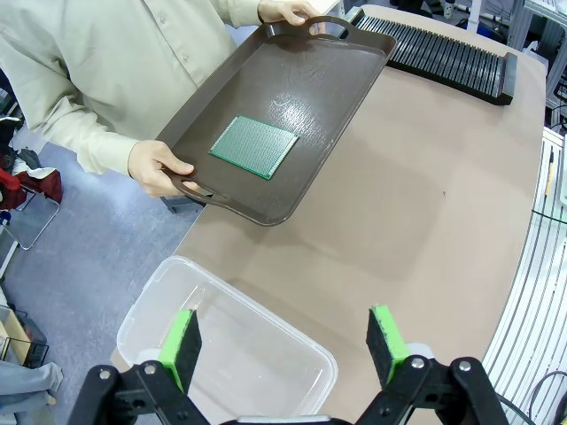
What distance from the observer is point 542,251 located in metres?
0.563

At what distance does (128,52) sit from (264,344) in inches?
21.90

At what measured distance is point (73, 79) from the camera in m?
0.447

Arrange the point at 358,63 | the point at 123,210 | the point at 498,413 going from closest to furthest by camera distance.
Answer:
the point at 498,413
the point at 358,63
the point at 123,210

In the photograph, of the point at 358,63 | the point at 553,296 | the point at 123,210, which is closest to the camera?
the point at 358,63

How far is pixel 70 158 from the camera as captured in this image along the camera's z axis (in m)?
2.143

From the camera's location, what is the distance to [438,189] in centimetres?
55.0

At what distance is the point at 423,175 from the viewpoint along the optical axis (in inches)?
22.33

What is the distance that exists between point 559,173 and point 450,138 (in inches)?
15.43

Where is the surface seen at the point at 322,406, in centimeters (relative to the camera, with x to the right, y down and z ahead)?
(6.3, 30.2, 44.6)

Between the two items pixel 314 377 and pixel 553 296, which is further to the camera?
pixel 553 296

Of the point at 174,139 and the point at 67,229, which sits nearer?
the point at 174,139

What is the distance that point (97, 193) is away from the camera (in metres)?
1.903

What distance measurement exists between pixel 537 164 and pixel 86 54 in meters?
0.890

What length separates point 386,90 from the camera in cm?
66.6

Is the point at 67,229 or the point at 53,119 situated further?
the point at 67,229

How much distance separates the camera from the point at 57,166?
2.157m

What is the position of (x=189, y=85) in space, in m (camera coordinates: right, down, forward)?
(-0.183, -0.256, 0.569)

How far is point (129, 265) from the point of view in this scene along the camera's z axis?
163.0cm

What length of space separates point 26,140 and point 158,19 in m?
3.220

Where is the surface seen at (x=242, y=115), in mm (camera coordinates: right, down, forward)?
(-66, -164, 496)

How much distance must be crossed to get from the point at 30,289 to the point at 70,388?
81.7 centimetres

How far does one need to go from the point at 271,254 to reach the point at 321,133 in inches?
9.42
